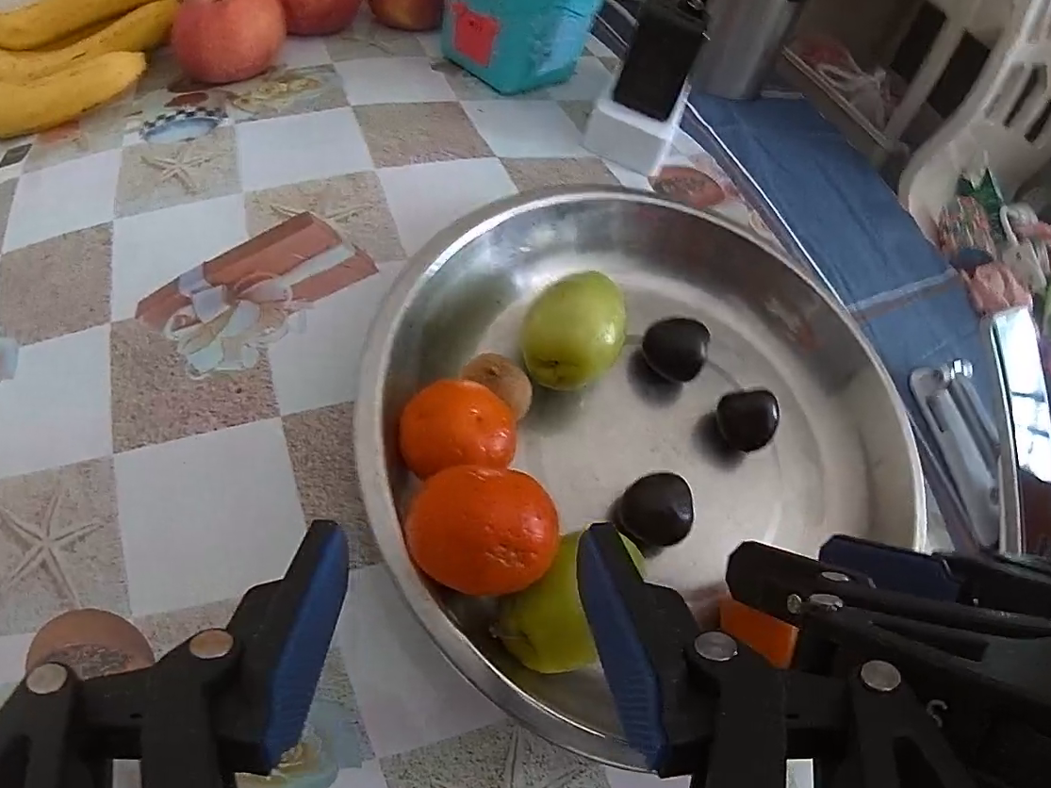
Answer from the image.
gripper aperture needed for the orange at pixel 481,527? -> Close to 0.038 m.
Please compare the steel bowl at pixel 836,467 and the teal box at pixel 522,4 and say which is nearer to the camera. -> Pretty sure it's the steel bowl.
